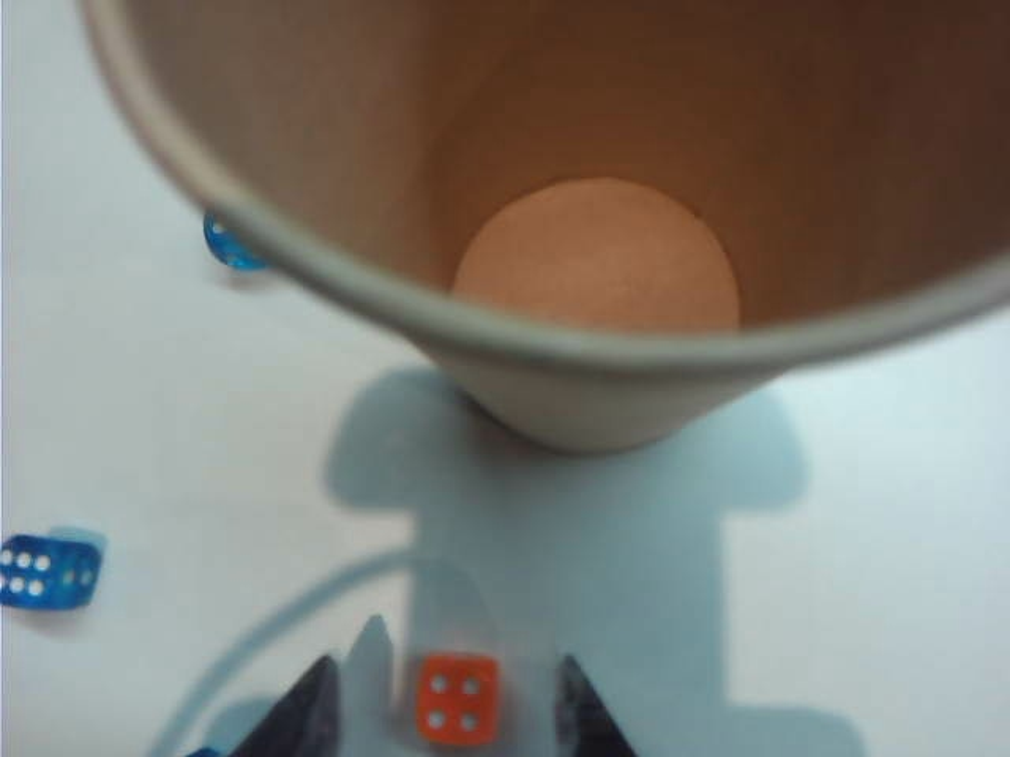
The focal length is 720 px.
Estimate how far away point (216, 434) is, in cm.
13.3
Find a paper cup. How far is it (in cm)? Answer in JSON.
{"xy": [584, 339], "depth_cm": 3.7}
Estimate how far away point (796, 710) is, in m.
0.115
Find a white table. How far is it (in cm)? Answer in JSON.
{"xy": [128, 410], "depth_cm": 13.5}
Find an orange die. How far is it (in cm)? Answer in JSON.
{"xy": [458, 697], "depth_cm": 10.7}
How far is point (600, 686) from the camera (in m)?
0.117
